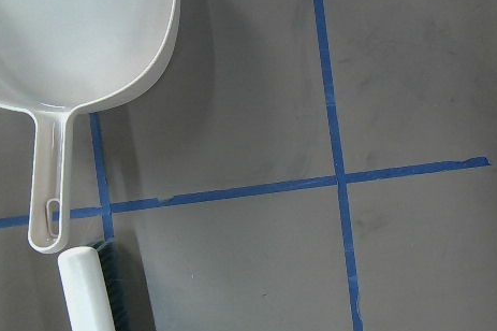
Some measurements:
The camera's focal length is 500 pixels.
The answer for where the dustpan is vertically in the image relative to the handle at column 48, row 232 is up.
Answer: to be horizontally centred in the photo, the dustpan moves right.
